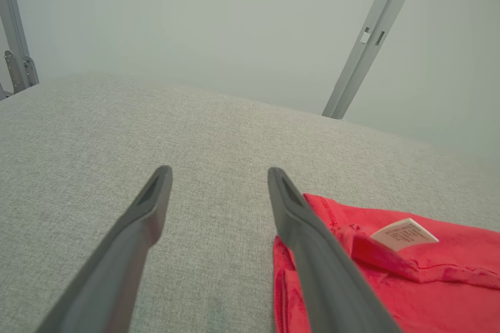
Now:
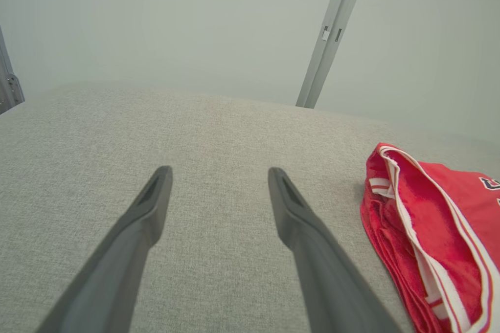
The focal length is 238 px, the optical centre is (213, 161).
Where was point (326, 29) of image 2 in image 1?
[367, 30]
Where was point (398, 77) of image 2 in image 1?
[443, 92]
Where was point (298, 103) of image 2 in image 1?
[325, 112]
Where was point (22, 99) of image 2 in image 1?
[36, 83]
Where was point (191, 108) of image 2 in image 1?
[205, 113]
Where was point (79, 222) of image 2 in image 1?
[46, 259]
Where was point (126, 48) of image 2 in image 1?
[145, 37]
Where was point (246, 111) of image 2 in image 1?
[270, 120]
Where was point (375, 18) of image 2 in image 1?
[425, 23]
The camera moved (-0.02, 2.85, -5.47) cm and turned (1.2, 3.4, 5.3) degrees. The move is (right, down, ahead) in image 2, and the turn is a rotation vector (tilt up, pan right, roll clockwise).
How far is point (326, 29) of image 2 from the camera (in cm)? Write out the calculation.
Same point in image 1: (367, 30)
Lens distortion: small
With the camera's turn undone = (367, 30) rotated by (-1.2, -3.4, -5.3) degrees = (334, 28)
Shift in x = 334 - 326 = 8 px, too small to triangulate
Estimated depth ≈ 68.5 cm
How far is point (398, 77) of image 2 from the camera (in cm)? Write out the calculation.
Same point in image 1: (443, 92)
Lens distortion: too large to triangulate
Estimated depth ≈ 75.1 cm
